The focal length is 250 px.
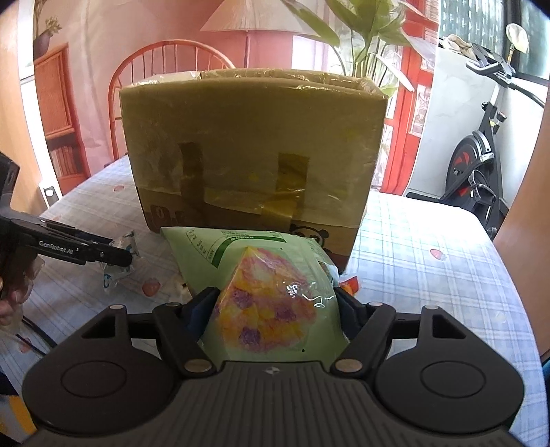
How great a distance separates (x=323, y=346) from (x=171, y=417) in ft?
0.25

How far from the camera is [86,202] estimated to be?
1.406ft

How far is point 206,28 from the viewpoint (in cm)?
44.9

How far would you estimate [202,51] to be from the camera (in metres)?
0.49

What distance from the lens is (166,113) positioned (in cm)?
23.1

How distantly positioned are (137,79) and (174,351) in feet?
2.29

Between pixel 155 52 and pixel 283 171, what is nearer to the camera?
pixel 283 171

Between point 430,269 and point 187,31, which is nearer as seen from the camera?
point 430,269

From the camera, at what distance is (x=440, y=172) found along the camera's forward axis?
1.34m

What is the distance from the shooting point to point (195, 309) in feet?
0.32

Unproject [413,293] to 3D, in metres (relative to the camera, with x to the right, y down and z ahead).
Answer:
(0.175, 0.080, 0.272)

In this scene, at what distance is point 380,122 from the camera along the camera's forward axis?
184 millimetres

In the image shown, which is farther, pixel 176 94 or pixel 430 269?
pixel 430 269

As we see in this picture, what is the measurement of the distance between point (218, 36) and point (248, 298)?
607 mm

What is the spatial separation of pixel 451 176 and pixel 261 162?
4.721 feet

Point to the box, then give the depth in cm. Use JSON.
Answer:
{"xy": [254, 144], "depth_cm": 22.5}

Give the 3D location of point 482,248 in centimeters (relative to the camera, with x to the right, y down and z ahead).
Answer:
(37.5, 3.5, 34.0)

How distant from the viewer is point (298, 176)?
0.23m
